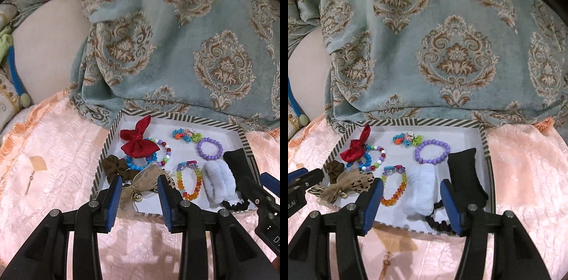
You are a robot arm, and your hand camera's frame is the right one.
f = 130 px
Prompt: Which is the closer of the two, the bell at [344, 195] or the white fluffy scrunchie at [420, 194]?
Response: the white fluffy scrunchie

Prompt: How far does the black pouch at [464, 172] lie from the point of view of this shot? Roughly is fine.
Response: approx. 192 millimeters

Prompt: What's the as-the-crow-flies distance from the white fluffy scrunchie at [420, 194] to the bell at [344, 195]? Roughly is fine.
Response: approx. 155 millimeters

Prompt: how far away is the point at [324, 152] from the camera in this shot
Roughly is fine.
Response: approx. 306 millimeters

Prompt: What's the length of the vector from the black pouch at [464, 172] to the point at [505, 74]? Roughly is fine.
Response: approx. 272 millimeters

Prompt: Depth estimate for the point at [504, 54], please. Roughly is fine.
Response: approx. 239 millimeters

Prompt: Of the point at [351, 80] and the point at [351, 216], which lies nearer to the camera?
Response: the point at [351, 216]

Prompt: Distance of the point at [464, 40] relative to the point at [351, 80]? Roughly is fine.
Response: approx. 354 millimeters

